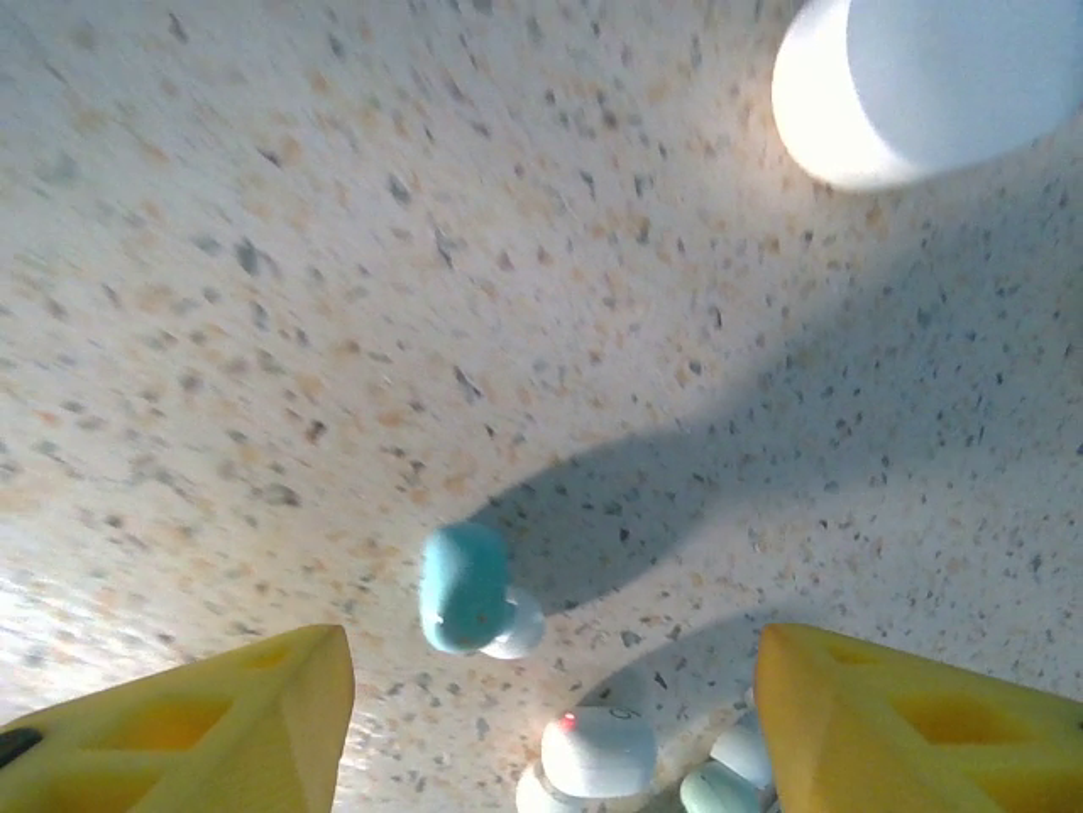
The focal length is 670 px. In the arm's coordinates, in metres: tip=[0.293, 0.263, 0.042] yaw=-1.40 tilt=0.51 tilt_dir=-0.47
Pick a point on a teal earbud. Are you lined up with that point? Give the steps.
Teal earbud: at (466, 590)
Going straight down, the gripper lands at: (514, 610)
Error right in the image ≈ -0.008 m
Error up in the image ≈ 0.004 m
Image right, in the arm's axes = (cos(yaw), sin(yaw)) = (cos(-1.40), sin(-1.40)) = (0.170, -0.985)
Image up, in the arm's axes = (-sin(yaw), cos(yaw)) = (0.985, 0.170)
Move = error right · image right + error up · image up = -0.008 · (0.170, -0.985) + 0.004 · (0.985, 0.170) = (0.003, 0.009) m
Target = tip + move = (0.293, 0.263) + (0.003, 0.009) = (0.296, 0.272) m
Distance to move = √(0.003² + 0.009²) = 0.009 m
Lined up (within 0.02 m)? 0.009 < 0.02, so yes
